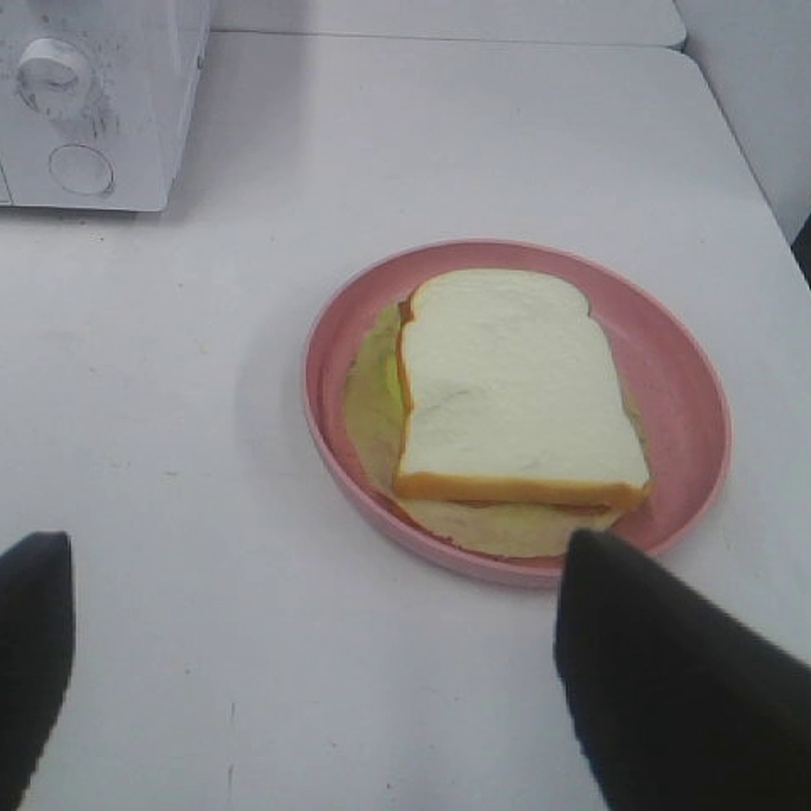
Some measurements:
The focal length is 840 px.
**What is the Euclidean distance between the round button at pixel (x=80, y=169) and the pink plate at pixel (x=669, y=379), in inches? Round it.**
Around 14 inches, point to point.

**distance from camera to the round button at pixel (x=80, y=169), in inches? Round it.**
About 19 inches from the camera.

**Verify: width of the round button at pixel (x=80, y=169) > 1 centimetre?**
yep

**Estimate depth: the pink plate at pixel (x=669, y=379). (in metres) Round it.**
Approximately 0.45 metres.

